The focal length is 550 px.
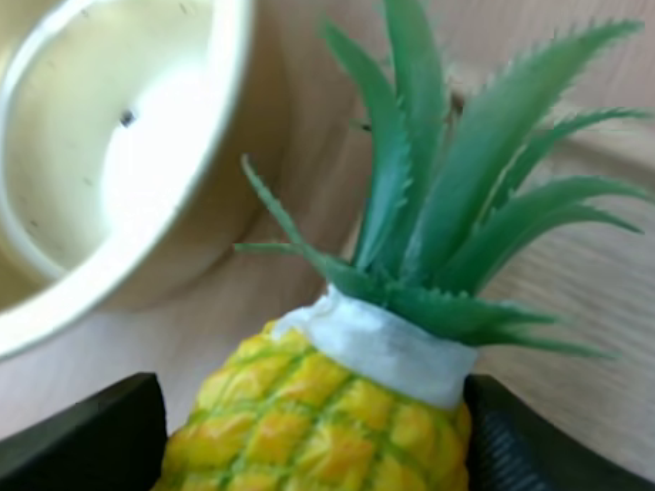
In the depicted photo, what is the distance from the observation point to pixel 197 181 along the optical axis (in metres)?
0.119

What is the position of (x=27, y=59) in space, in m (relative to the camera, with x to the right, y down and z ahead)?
(-0.117, -0.073, 0.227)

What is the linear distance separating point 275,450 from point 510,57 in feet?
0.467

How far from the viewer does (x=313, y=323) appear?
3.98 inches

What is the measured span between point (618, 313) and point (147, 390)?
118 millimetres

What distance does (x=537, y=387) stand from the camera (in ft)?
0.481

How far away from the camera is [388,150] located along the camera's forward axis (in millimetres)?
100

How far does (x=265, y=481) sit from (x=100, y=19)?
0.201 m

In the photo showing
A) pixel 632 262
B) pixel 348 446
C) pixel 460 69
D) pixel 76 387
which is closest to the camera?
pixel 348 446

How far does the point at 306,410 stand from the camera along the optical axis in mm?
89

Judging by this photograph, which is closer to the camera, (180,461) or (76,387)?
(180,461)

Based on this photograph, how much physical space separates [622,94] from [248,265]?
13.1 centimetres

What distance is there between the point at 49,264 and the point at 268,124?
10.2 centimetres

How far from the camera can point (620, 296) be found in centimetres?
14.3

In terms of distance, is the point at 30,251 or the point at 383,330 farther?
the point at 30,251

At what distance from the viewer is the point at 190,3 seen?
20.8 centimetres

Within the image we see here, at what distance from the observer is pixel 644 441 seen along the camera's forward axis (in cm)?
13.6

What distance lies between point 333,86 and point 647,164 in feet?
0.340

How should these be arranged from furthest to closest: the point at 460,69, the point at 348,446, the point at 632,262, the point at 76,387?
1. the point at 76,387
2. the point at 460,69
3. the point at 632,262
4. the point at 348,446

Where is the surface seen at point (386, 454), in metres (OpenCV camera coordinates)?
(0.009, 0.033, 0.086)

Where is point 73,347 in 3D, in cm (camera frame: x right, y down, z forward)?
(-9.3, 3.8, 21.1)

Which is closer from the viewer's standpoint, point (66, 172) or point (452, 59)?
point (452, 59)

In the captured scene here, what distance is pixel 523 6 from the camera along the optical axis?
0.566 feet
